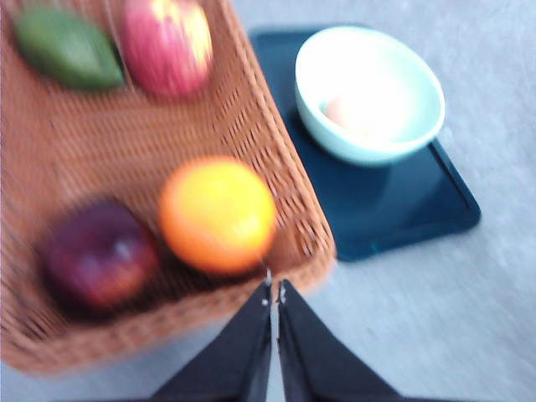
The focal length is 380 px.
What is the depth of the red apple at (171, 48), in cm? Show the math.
Actual size ≈ 6.9 cm
Edge pixels: (121, 48), (212, 48)
Apparent size = 212 - 121 = 91 px
Depth = focal length × actual size / apparent size = 380 × 6.9 / 91 = 28.8 cm
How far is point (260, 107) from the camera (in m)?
0.29
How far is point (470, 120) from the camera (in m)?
0.44
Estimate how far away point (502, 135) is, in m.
0.44
